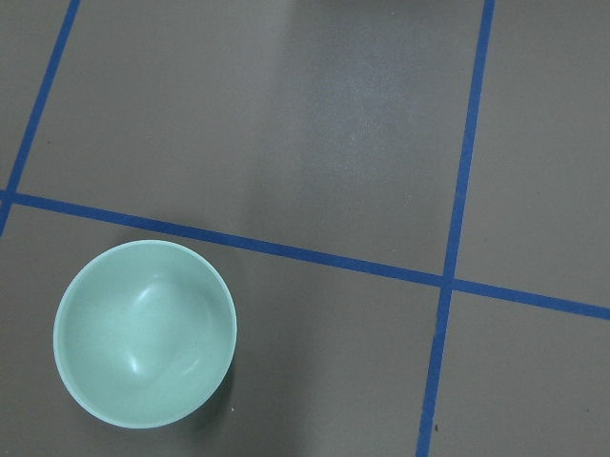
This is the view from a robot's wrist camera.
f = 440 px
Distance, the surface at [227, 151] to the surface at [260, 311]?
149 millimeters
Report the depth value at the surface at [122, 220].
396 millimeters
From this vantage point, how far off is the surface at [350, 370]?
372 millimeters
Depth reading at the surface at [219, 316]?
354 millimeters
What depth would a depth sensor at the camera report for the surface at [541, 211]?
393 millimeters
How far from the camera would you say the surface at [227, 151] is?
406 millimeters
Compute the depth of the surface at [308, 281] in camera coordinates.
385 millimeters
